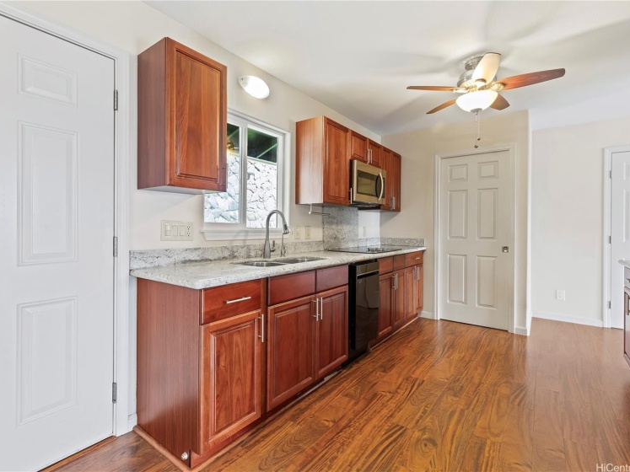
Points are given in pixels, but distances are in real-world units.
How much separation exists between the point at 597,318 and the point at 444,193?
230 cm

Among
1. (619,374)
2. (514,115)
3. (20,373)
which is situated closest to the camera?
(20,373)

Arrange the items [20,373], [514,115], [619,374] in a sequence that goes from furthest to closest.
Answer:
[514,115], [619,374], [20,373]

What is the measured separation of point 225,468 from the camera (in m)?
1.52

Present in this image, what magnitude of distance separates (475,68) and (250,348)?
250 centimetres

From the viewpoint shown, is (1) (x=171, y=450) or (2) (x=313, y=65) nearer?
(1) (x=171, y=450)

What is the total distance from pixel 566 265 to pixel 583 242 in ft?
1.10

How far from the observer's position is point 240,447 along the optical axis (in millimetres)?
1655

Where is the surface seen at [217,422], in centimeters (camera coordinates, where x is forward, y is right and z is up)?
(155, -47, -90)

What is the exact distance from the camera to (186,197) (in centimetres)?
210

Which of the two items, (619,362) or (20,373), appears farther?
(619,362)

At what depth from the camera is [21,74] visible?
1444 mm

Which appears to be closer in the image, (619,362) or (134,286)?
(134,286)

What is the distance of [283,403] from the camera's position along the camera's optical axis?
2004 mm

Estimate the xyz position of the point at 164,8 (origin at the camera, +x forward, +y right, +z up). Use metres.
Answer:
(1.93, -0.91, 1.37)

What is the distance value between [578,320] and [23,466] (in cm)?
518

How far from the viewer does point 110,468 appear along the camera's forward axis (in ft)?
5.02

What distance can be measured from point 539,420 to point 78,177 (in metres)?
2.89

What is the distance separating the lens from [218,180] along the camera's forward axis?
1966mm

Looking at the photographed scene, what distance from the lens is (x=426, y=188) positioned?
13.6 feet

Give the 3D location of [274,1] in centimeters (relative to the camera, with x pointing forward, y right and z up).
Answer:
(189, -24, 138)

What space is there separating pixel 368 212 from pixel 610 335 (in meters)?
2.94

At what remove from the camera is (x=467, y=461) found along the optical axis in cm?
157
